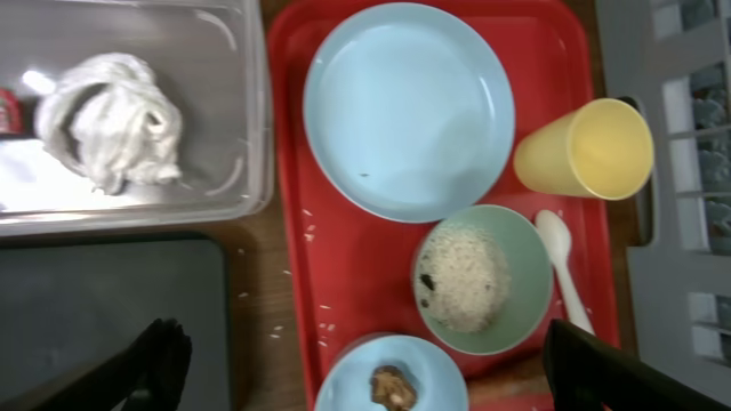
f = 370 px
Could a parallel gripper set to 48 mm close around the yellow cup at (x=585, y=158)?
no
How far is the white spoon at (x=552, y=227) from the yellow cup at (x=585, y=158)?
around 70 mm
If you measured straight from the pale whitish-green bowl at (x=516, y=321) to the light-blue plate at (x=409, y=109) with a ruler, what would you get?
around 204 mm
